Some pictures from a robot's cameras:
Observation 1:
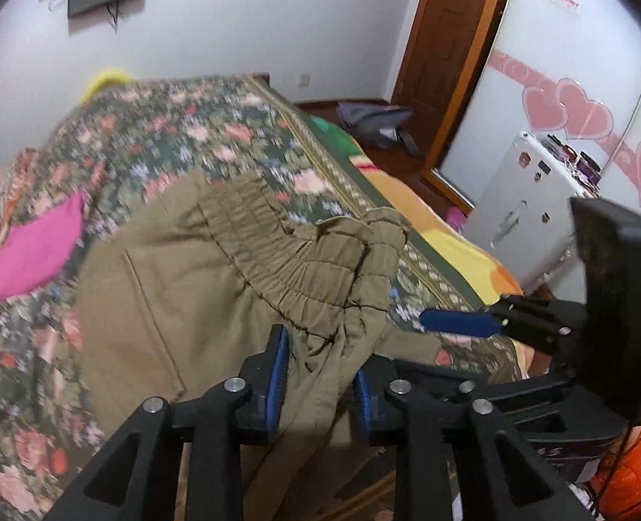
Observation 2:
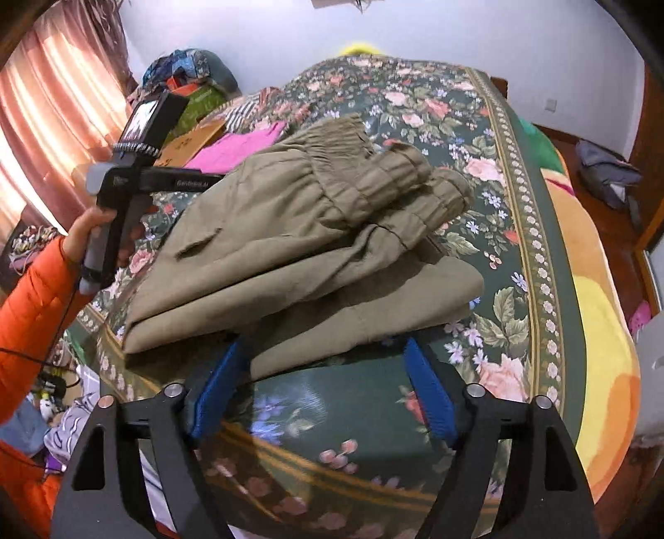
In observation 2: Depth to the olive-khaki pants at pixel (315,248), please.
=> 10.6 centimeters
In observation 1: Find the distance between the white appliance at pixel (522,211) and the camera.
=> 69.9 centimeters
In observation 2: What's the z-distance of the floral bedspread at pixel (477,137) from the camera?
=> 29.5 centimeters
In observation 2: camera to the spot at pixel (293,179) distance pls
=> 11.5 centimeters
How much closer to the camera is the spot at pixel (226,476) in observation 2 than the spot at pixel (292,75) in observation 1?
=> 145.8 centimeters
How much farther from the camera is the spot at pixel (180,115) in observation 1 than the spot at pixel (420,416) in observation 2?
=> 35.4 centimeters
